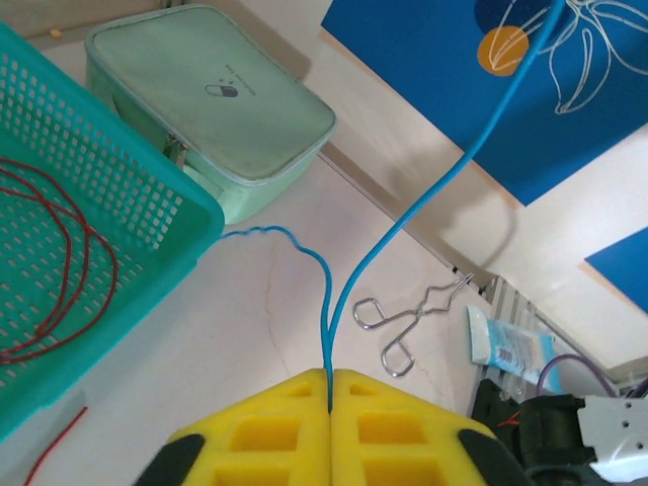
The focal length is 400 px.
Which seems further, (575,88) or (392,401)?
(575,88)

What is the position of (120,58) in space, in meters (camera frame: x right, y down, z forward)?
(-0.216, -0.195, 0.418)

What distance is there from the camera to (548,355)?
629mm

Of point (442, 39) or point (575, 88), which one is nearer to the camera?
point (575, 88)

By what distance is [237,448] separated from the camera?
0.206ft

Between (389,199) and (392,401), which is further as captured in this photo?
(389,199)

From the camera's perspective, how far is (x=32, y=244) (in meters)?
0.37

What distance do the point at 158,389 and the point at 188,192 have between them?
18.0 centimetres

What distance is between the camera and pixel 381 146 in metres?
0.66

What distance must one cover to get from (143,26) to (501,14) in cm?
42.9

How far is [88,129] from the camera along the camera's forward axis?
36.4cm

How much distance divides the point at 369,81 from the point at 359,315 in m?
0.35

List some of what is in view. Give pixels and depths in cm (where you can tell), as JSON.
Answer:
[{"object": "mint case", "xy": [223, 100], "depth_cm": 46.8}, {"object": "green basket", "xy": [153, 219], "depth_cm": 39.0}, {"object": "table", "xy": [253, 334], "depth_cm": 42.8}, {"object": "blue cable", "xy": [405, 219]}]

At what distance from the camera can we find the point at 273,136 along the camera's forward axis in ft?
1.55

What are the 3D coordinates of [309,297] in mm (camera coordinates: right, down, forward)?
(-19, 67, 487)

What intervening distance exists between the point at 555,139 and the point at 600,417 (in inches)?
13.81

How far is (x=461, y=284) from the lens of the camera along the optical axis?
638 millimetres

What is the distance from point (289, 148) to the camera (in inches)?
18.63
